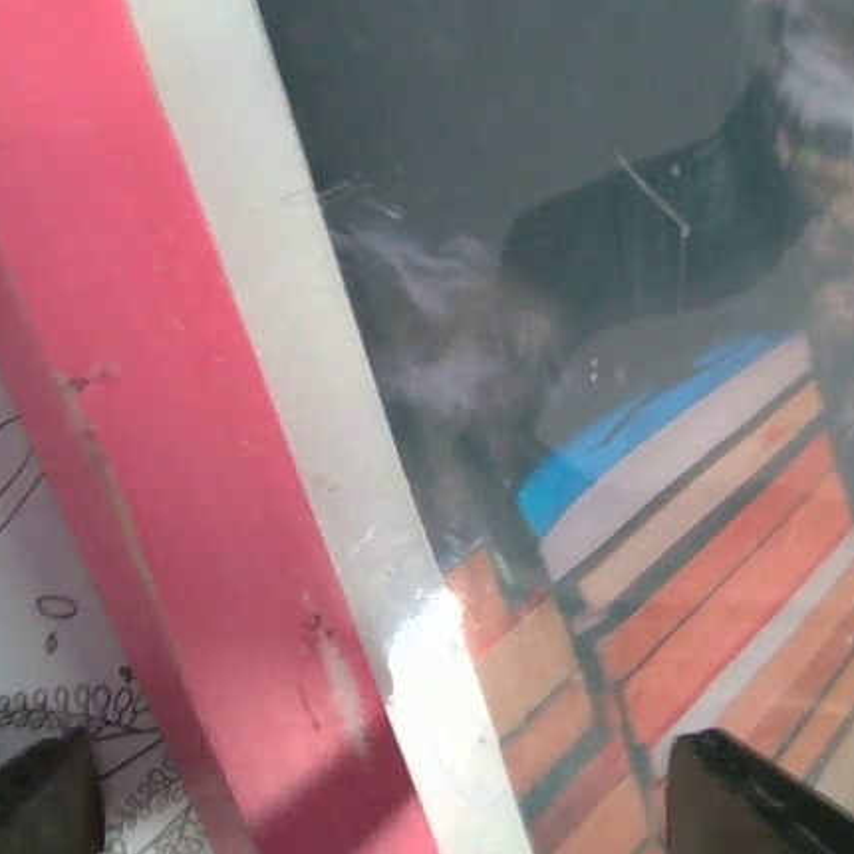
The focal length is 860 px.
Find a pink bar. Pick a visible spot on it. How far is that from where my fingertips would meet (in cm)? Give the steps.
Where the fingertips would meet: pixel (379, 781), depth ≈ 9.5 cm
Pink bar: pixel (10, 74), depth ≈ 7.5 cm
Forward = object depth − fingertip depth = 7.5 − 9.5 = -2.0 cm
Right of the fingertips ≈ -3.3 cm
Down from the fingertips ≈ -6.9 cm
Straight-line distance = √(forward² + right² + down²) = √((-2.0)² + (-3.3)² + (-6.9)²) = 7.9 cm
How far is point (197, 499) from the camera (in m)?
0.086
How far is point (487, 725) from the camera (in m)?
0.124
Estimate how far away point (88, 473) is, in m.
0.083
